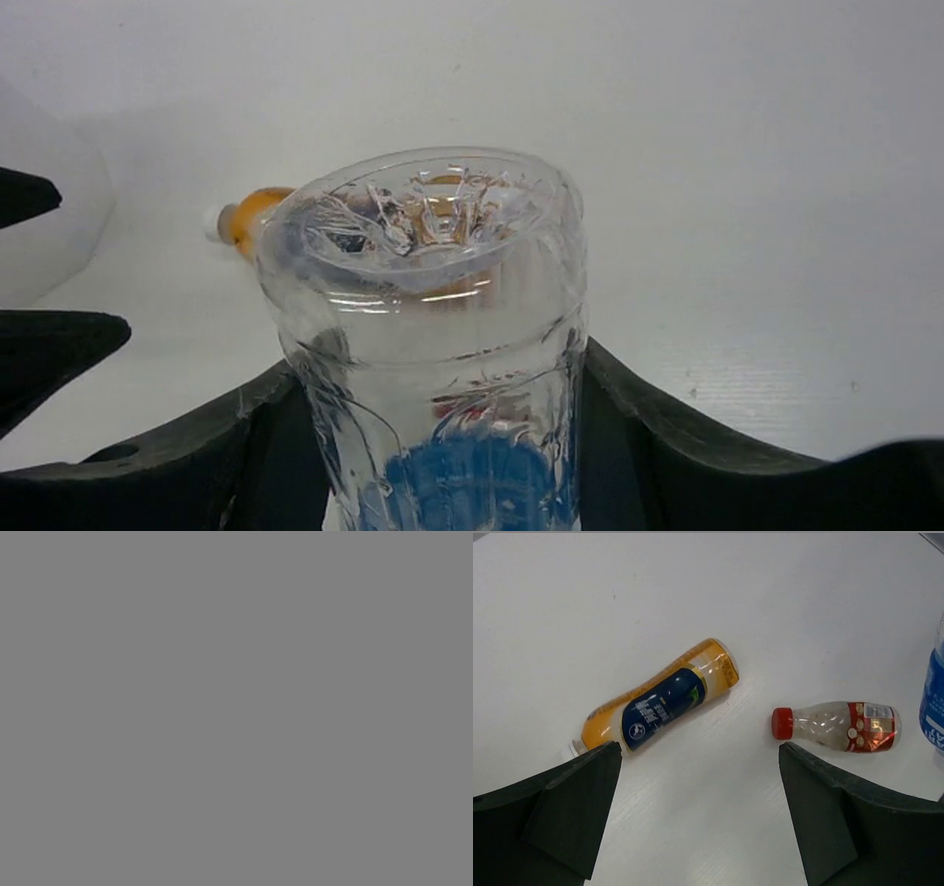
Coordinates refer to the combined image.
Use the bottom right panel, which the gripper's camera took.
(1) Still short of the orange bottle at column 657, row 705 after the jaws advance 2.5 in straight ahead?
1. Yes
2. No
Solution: 1
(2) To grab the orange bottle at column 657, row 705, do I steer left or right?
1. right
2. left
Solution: 2
